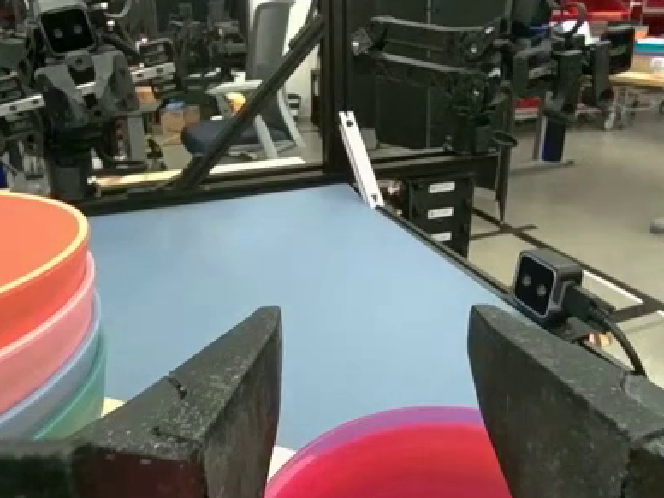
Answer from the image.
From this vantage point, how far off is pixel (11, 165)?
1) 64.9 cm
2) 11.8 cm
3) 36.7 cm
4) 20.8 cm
1) 64.9 cm
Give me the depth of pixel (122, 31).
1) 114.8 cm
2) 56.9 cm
2) 56.9 cm
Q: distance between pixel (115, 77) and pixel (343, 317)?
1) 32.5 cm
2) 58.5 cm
1) 32.5 cm
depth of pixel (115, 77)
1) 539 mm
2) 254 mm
1) 539 mm
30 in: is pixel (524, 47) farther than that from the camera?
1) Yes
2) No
1) Yes
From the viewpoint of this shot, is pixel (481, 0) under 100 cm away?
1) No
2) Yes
1) No
